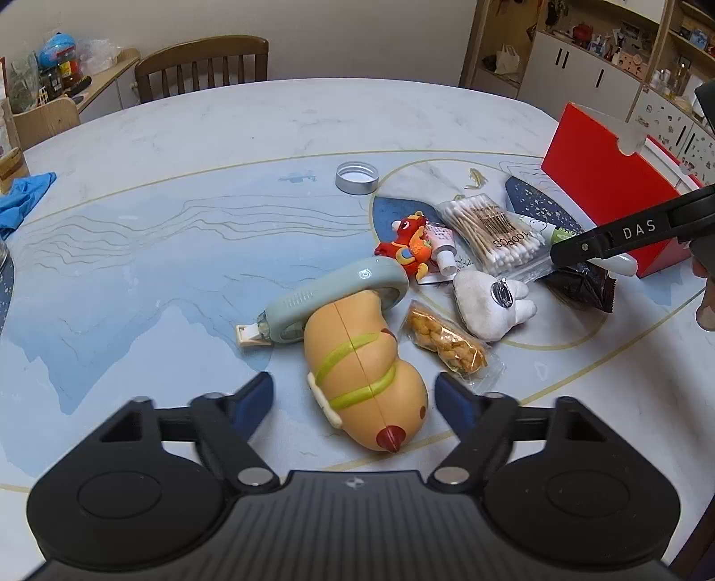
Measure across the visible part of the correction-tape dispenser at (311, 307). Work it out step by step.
Physical span ≈ 10.0 cm
Edges: (235, 335), (405, 273)
Apparent span = sqrt((405 - 235)^2 + (335 - 273)^2) = 181 px
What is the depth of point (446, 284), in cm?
23.7
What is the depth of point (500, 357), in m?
0.201
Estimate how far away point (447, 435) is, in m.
0.169
